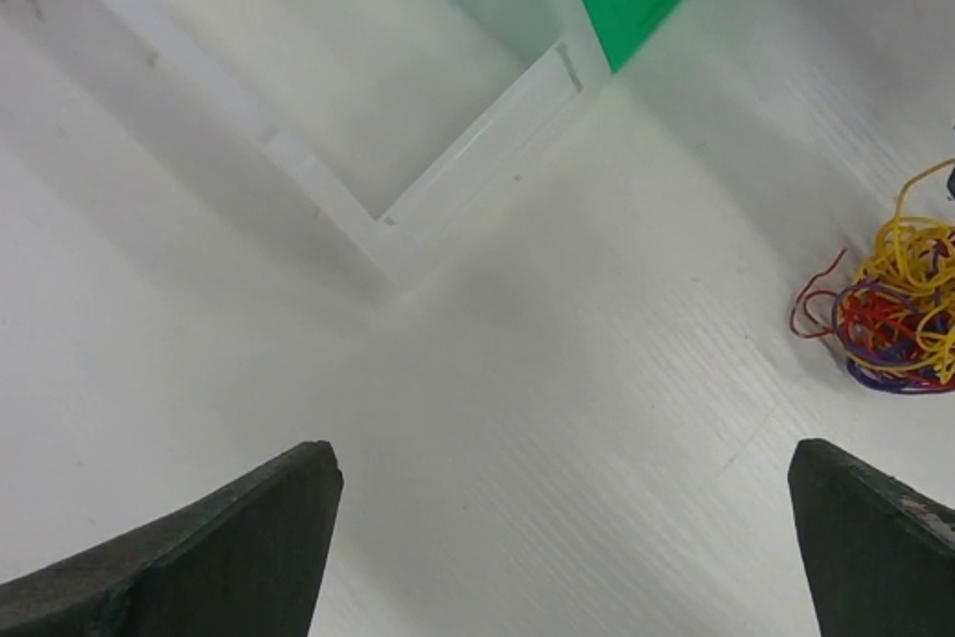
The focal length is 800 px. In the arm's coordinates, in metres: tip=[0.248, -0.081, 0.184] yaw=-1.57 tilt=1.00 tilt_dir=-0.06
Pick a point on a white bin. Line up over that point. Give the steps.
White bin: at (378, 34)
Where the gripper would land: (524, 450)
Error right in the image ~ -0.062 m
Error up in the image ~ 0.173 m
Image right, in the arm's axes = (cos(yaw), sin(yaw)) = (cos(-1.57), sin(-1.57)) = (0.001, -1.000)
Image up, in the arm's axes = (-sin(yaw), cos(yaw)) = (1.000, 0.001)
Move = error right * image right + error up * image up = -0.062 * (0.001, -1.000) + 0.173 * (1.000, 0.001) = (0.173, 0.062) m
Goal = tip + move = (0.248, -0.081) + (0.173, 0.062) = (0.421, -0.019) m
Distance to move = sqrt(0.173**2 + 0.062**2) = 0.184 m
Lined up before moving (within 0.02 m)? 0.184 >= 0.02, so no
